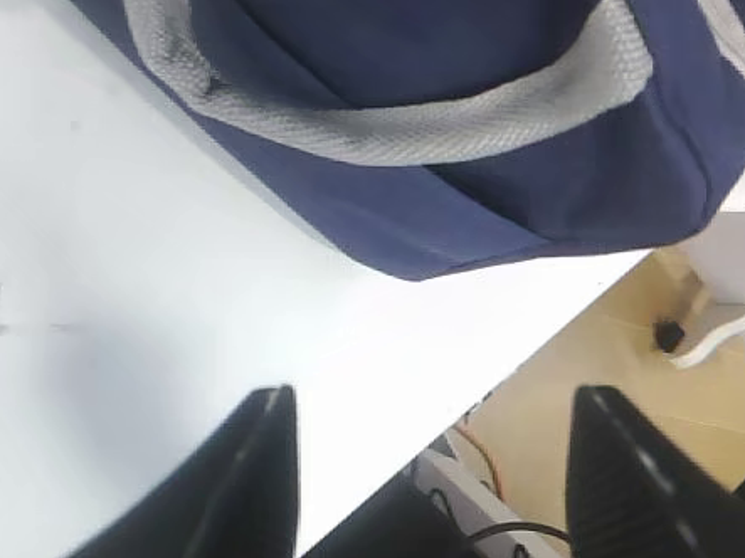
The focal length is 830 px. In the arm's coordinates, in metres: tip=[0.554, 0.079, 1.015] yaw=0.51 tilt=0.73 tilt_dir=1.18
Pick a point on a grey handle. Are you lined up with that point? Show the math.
Grey handle: at (387, 121)
Going straight down, the gripper lands at: (70, 340)
Offset right in the image ≈ 0.031 m
Offset up in the image ≈ 0.061 m
Image right, in the arm's axes = (cos(yaw), sin(yaw)) = (cos(0.51), sin(0.51)) = (0.873, 0.488)
Image up, in the arm's axes = (-sin(yaw), cos(yaw)) = (-0.488, 0.873)
Move = offset right · image right + offset up · image up = 0.031 · (0.873, 0.488) + 0.061 · (-0.488, 0.873) = (-0.003, 0.068) m
Target = tip + move = (0.554, 0.079) + (-0.003, 0.068) = (0.551, 0.147) m
Distance to move = √((-0.003)² + 0.068²) = 0.068 m
Lined up (within 0.02 m)? 0.068 ≥ 0.02, so no
